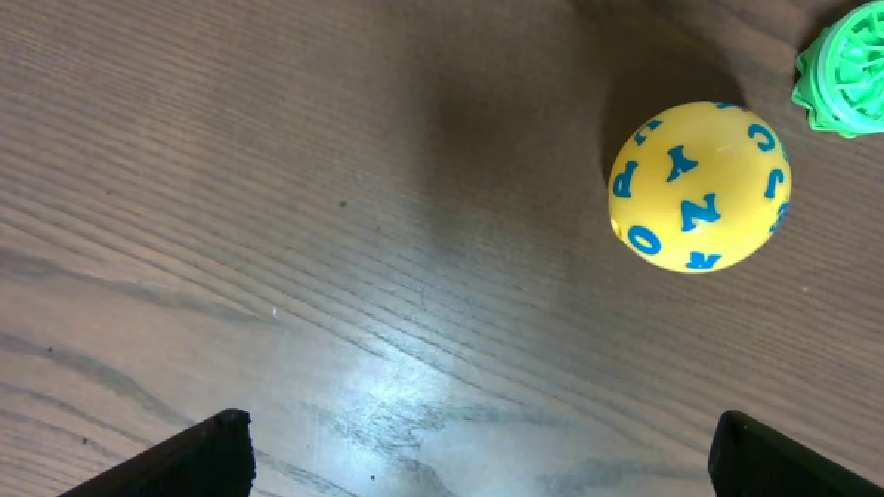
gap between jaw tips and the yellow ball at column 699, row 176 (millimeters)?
Approximately 121 mm.
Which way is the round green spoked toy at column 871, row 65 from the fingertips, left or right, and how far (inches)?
6.3 in to the right.
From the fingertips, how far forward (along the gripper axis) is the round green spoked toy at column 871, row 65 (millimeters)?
About 139 mm.
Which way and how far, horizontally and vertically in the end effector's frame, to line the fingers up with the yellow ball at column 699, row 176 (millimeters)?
77 mm to the right / 28 mm up.
